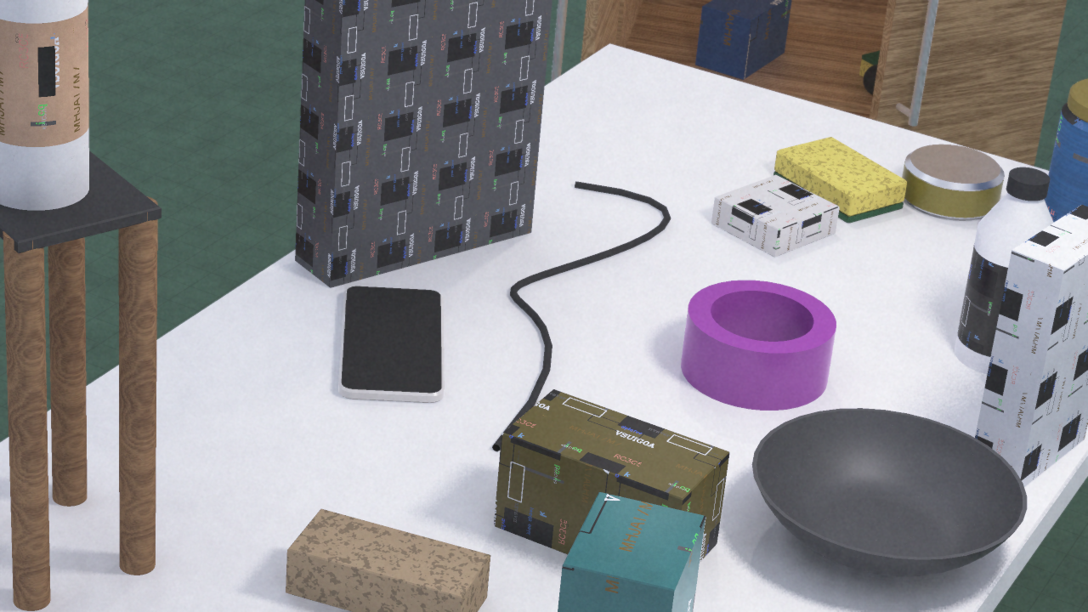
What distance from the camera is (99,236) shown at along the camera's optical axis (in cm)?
386.4

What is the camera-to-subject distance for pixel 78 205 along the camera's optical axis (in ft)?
4.607

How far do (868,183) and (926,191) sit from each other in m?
0.050

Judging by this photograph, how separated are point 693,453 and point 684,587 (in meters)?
0.198

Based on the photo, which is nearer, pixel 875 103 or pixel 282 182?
pixel 875 103

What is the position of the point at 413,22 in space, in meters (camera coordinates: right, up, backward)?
(-0.096, 0.210, -1.806)

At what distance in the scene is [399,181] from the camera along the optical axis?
6.123 ft

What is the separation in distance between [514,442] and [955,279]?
1.787 feet

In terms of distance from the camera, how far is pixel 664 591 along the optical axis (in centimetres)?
134.3

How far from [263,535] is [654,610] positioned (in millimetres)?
330

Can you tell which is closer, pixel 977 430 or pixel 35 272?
pixel 35 272

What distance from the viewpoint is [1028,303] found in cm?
163.7

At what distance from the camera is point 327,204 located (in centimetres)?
184.3

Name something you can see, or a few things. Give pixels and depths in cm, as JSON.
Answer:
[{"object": "sponge", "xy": [841, 178], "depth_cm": 205.7}, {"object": "box", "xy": [774, 215], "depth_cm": 198.6}]

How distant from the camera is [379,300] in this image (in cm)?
184.4

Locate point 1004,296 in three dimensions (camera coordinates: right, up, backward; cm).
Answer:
(31.0, 0.7, -164.7)

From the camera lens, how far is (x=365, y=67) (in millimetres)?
1797

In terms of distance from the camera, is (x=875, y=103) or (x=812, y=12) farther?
(x=812, y=12)
